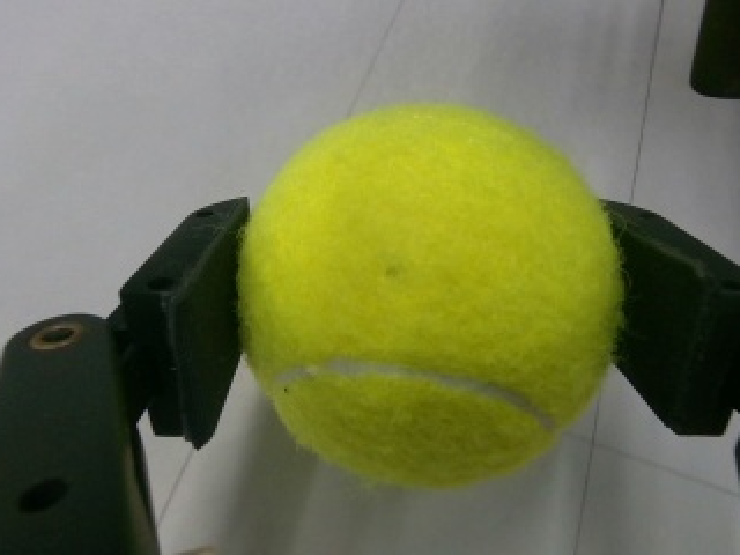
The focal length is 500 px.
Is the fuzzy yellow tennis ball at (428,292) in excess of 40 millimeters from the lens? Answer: yes
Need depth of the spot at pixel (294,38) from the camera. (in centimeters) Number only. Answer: 17.3
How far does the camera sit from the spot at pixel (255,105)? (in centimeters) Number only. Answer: 16.0
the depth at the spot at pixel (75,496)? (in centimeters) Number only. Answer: 4.8
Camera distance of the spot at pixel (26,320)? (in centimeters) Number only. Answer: 12.7
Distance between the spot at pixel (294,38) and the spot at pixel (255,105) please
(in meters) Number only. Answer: 0.032
